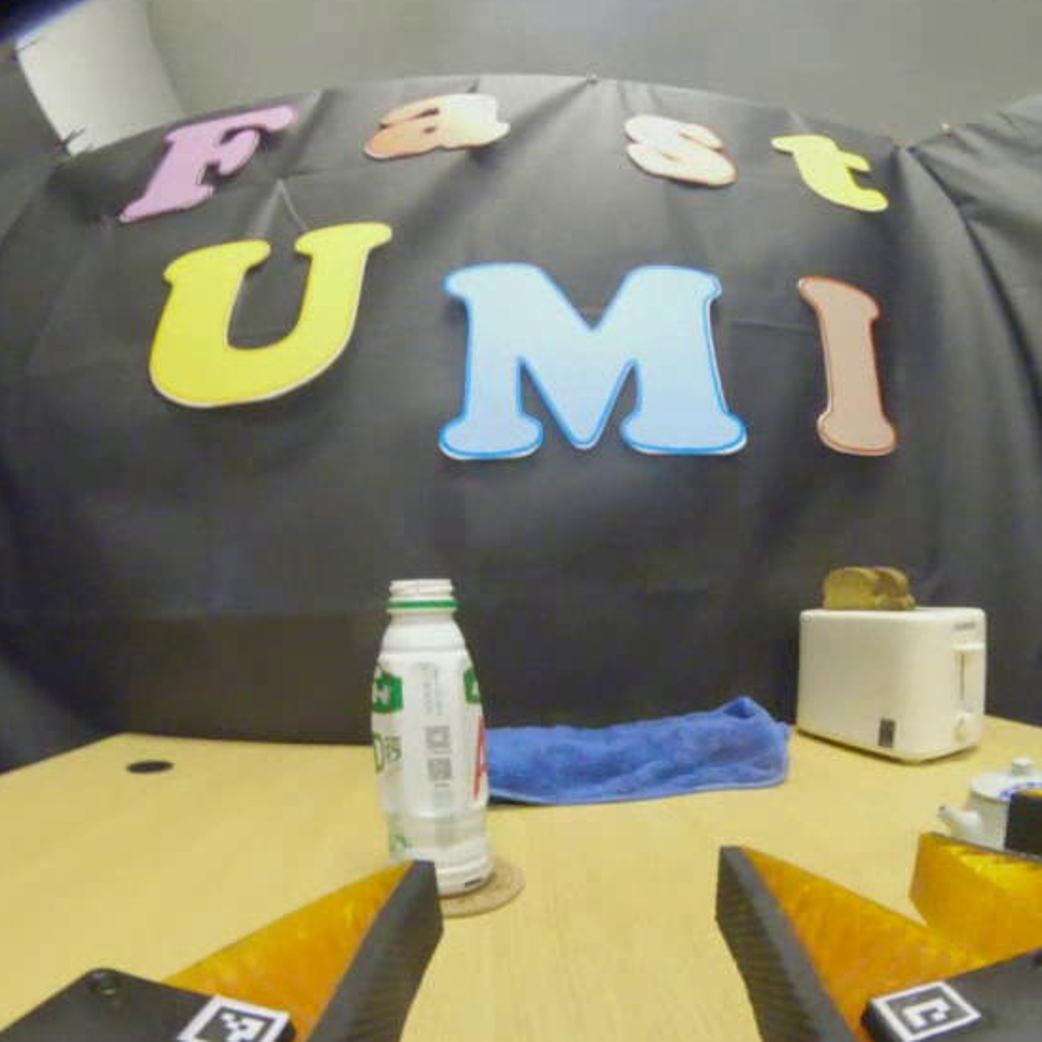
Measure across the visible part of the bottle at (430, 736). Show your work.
Physical span ≈ 6.3 cm
Edges: (372, 740), (482, 733)
Apparent span = sqrt((482 - 372)^2 + (740 - 733)^2) = 110 px
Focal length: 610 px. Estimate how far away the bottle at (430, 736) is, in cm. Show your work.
Depth = focal length * physical span / apparent span = 610 * 6.3 / 110 = 34.9 cm
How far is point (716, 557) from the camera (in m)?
0.707
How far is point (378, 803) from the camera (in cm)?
50.1
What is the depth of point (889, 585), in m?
0.594
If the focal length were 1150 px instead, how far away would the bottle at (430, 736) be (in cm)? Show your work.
Depth = focal length * physical span / apparent span = 1150 * 6.3 / 110 = 65.9 cm
